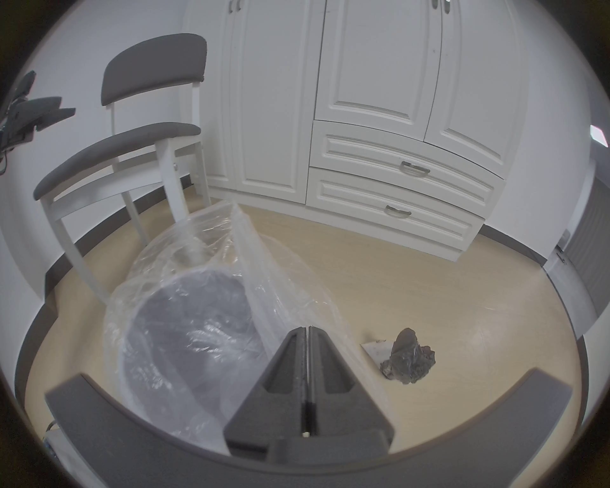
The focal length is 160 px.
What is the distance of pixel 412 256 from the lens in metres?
0.657

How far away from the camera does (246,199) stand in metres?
0.864

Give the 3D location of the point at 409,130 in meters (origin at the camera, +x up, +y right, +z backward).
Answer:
(0.389, 0.354, -0.430)

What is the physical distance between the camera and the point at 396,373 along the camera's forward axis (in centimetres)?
23.7

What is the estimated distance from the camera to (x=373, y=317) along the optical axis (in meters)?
0.433

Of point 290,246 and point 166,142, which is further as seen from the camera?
point 290,246

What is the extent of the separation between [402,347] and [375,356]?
0.112 m

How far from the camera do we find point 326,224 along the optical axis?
0.792m

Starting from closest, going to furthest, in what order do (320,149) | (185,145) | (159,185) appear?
(185,145)
(320,149)
(159,185)

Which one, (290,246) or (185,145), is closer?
(185,145)

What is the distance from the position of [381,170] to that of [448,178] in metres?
0.260

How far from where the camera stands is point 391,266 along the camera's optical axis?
1.971 ft

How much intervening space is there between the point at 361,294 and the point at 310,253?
0.792ft

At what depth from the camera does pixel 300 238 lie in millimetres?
694

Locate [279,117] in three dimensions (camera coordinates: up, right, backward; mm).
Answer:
(504, -102, -547)

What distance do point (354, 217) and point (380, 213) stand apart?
116 millimetres

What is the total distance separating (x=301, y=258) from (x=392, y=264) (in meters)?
0.364

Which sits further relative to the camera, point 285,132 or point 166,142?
point 285,132

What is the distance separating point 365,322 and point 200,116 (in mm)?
1141

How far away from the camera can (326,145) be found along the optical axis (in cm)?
56.1

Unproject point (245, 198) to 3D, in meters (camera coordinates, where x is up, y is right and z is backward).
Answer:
(0.256, -0.332, -0.863)

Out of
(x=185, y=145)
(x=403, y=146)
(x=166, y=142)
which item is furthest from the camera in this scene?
(x=403, y=146)

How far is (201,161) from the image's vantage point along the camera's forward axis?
49.5cm
